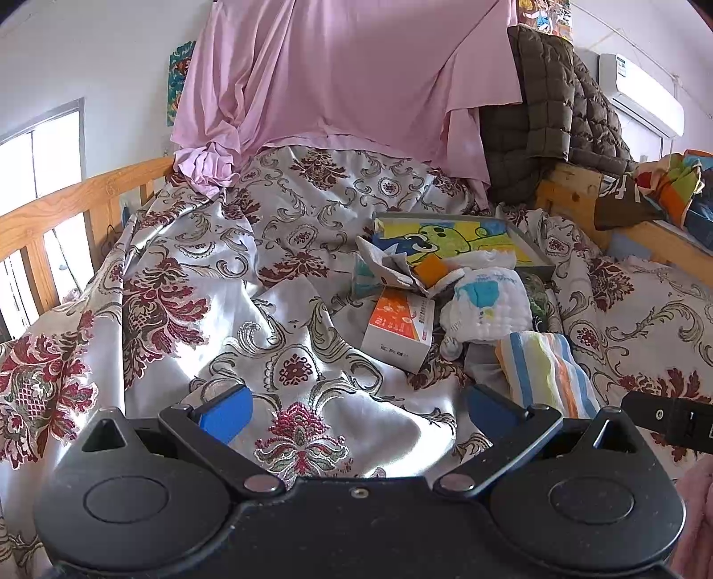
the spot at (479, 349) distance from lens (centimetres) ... 38
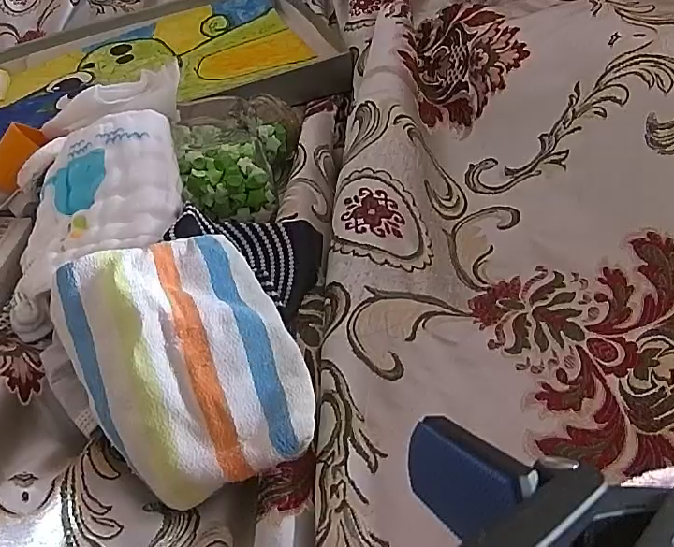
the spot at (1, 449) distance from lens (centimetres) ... 30
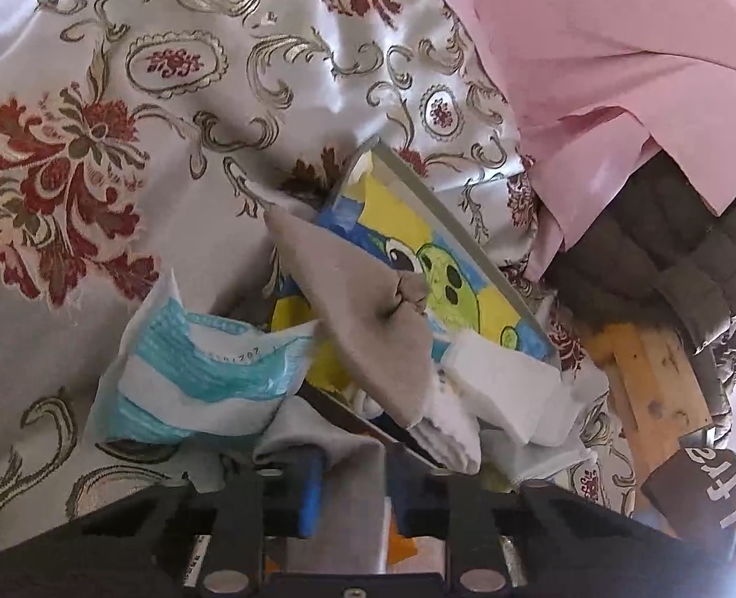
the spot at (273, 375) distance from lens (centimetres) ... 16
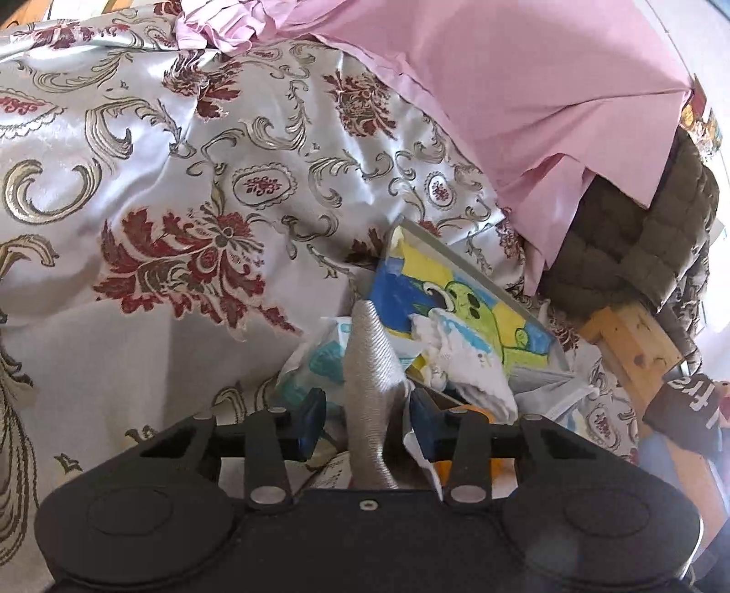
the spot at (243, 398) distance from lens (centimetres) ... 19
